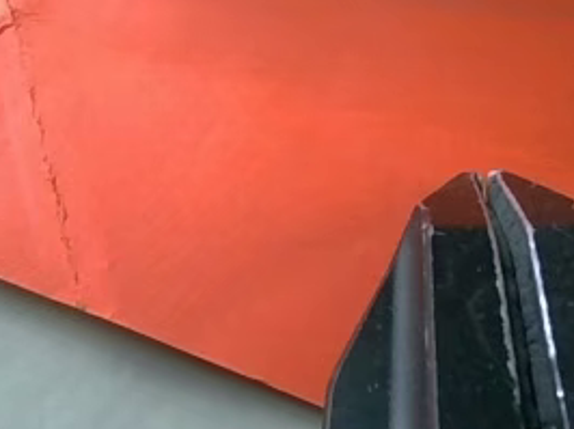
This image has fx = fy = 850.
Query: Say the depth of point x=424, y=192.
A. 18.2 centimeters B. 5.4 centimeters C. 9.9 centimeters D. 33.2 centimeters
Result: C
Query: Say the depth of point x=370, y=95.
A. 10.8 centimeters B. 19.6 centimeters
Result: A
Query: Say the depth of point x=367, y=164.
A. 10.3 centimeters B. 7.3 centimeters
Result: A
Query: Say the depth of point x=156, y=31.
A. 5.6 centimeters B. 2.6 centimeters C. 11.9 centimeters
Result: C
Query: Say the depth of point x=264, y=348.
A. 18.3 centimeters B. 9.5 centimeters C. 35.0 centimeters
Result: B
